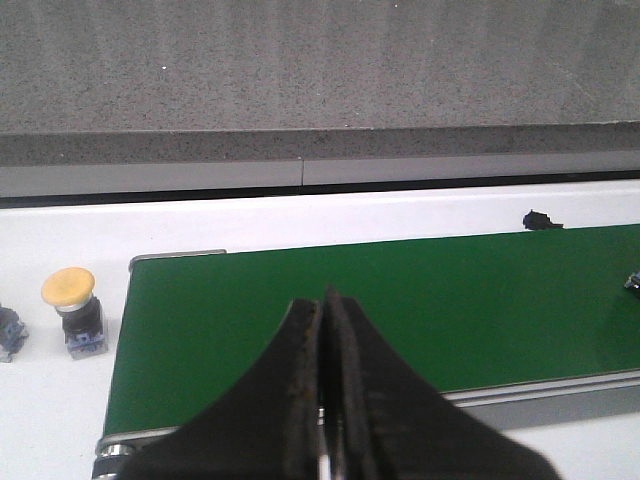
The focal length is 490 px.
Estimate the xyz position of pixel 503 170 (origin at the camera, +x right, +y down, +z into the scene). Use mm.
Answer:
(233, -60, 628)

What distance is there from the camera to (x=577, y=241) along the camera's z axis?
1.494 feet

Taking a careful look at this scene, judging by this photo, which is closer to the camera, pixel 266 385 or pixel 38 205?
pixel 266 385

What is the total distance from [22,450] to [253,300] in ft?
0.644

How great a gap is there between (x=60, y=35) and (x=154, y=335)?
0.508m

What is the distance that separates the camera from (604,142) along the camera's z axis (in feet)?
2.003

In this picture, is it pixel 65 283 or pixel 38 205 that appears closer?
pixel 65 283

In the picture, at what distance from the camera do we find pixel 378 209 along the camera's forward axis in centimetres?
58.6

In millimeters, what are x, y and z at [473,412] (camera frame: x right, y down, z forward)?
(118, 150, 381)

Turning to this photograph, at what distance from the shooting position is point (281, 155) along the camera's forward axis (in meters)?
0.553

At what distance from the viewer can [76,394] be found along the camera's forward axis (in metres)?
0.394

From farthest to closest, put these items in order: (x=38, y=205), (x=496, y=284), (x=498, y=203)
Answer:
(x=498, y=203), (x=38, y=205), (x=496, y=284)

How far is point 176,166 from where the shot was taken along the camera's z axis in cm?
55.0

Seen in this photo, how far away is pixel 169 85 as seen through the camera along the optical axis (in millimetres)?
583

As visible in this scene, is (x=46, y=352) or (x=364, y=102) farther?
(x=364, y=102)

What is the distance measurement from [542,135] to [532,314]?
27.8 centimetres

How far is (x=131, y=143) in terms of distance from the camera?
516 mm

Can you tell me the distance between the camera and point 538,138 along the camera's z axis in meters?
0.588

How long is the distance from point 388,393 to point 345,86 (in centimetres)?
57.4

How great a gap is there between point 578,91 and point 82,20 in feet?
2.253

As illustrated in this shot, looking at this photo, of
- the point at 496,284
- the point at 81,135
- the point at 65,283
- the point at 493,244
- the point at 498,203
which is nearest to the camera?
the point at 65,283

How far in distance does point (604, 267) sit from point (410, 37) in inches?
17.79

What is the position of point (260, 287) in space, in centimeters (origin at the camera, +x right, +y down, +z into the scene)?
(-4.9, 5.7, 40.0)
